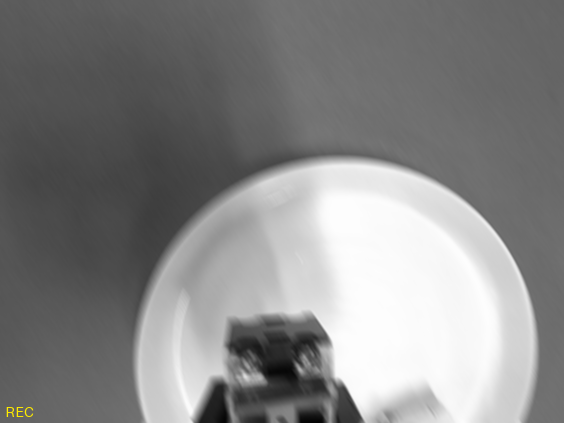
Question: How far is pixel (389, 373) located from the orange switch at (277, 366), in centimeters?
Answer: 12cm.

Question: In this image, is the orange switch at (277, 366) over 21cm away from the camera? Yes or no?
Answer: No.

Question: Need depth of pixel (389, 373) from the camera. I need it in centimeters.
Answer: 22cm.

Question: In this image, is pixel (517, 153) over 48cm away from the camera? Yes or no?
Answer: No.

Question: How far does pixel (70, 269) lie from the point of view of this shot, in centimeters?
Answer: 22cm.

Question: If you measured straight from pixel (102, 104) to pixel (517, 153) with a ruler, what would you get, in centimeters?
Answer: 20cm.

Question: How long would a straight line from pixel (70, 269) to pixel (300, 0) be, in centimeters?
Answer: 16cm.

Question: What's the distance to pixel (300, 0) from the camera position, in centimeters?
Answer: 22cm.

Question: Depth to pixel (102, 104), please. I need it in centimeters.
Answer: 22cm.

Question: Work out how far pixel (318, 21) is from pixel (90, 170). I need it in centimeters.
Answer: 12cm.

